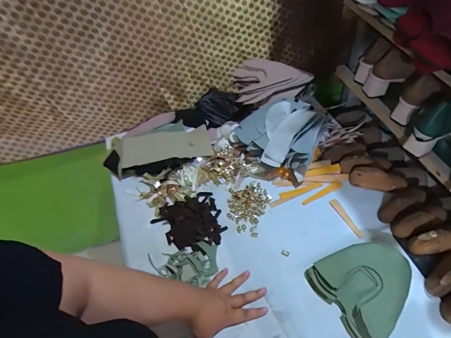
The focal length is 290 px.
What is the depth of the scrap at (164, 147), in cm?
83.0
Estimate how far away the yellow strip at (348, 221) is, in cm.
69.7
